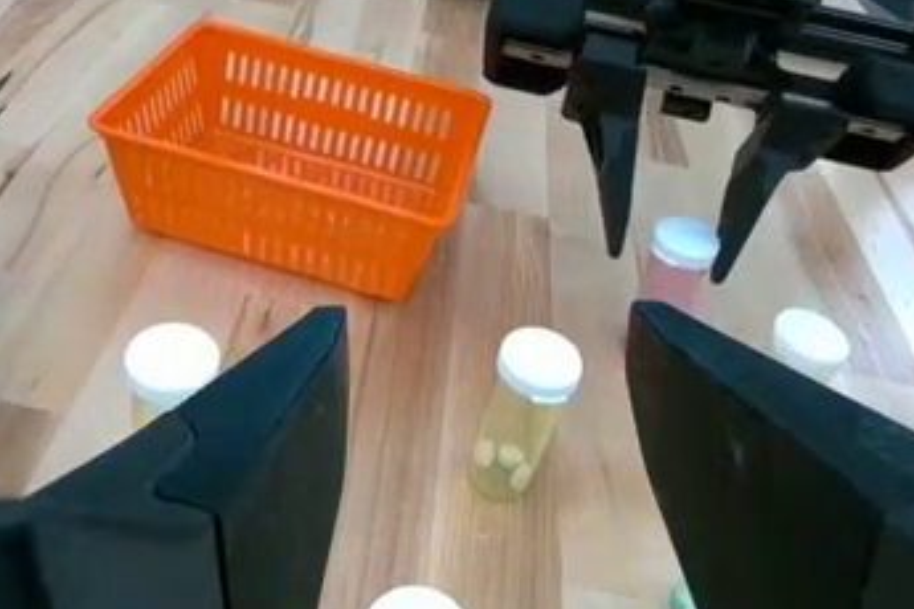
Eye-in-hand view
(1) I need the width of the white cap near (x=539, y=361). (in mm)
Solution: Around 26 mm, I'd say.
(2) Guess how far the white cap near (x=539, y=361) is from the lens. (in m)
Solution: 0.270 m from the camera.
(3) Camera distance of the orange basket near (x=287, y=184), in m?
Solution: The camera is 0.332 m from the orange basket near (x=287, y=184).
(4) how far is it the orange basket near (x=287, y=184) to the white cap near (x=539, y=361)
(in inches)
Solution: ~4.8 in
